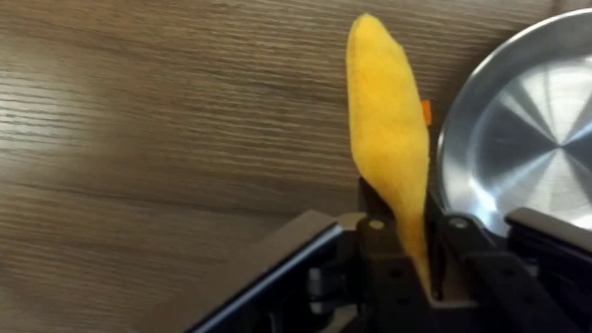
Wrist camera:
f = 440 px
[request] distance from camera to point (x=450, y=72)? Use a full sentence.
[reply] The camera sees point (x=450, y=72) at a depth of 22.4 centimeters.
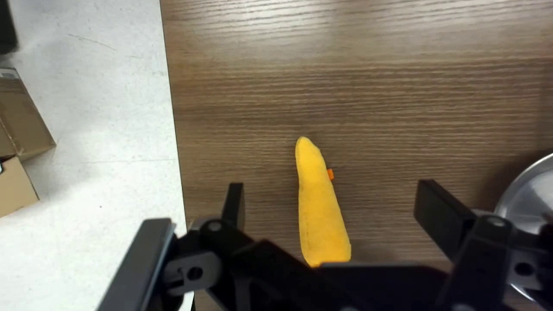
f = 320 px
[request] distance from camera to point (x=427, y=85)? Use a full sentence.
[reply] The camera sees point (x=427, y=85) at a depth of 25.7 centimeters.
